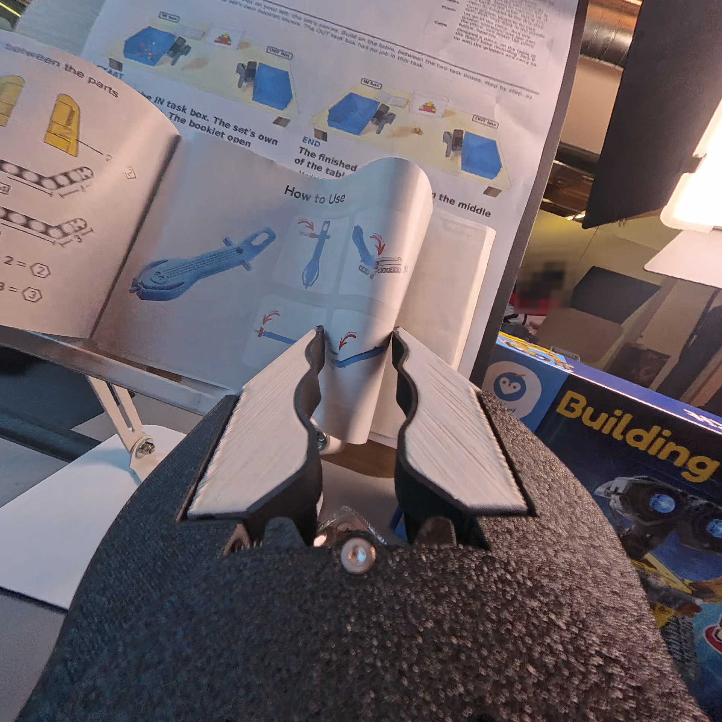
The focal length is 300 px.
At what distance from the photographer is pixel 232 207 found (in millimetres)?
170

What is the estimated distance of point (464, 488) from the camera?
0.067 metres

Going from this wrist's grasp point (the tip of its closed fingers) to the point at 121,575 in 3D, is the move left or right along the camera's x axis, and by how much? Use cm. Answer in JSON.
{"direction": "left", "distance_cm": 4.1}

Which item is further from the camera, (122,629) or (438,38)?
(438,38)

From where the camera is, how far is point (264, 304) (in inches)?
6.50

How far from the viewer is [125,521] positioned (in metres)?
0.060

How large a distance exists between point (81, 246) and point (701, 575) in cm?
40.9

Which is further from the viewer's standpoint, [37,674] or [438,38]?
[438,38]

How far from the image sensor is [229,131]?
181 mm

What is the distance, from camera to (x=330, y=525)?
0.276 meters

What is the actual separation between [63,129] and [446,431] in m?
0.202

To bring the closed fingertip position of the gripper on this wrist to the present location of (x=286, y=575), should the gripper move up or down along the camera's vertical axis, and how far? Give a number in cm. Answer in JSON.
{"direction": "down", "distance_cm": 4.9}

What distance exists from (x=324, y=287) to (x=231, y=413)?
93 millimetres

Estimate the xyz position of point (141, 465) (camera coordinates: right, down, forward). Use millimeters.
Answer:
(-208, 99, 288)

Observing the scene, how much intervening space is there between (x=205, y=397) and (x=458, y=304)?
0.140 m

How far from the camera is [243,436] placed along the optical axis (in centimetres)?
7.9

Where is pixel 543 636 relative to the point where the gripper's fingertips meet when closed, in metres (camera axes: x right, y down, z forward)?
(0.026, 0.054, -0.110)

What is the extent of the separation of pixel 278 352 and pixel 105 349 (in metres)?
0.093

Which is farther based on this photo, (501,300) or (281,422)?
(501,300)

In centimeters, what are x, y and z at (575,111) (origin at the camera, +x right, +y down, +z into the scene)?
(197.5, -230.1, 279.3)

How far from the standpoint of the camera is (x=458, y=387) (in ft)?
0.318

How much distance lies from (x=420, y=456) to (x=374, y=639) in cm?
3.8

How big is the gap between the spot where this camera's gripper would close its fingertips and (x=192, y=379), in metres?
0.093

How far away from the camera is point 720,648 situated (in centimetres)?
20.2

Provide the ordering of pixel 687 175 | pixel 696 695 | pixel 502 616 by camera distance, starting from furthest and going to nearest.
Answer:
pixel 687 175
pixel 696 695
pixel 502 616

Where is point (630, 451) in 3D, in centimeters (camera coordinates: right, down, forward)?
(18.1, 6.0, 20.3)

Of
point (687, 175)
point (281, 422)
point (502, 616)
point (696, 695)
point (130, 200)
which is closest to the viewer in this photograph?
point (502, 616)
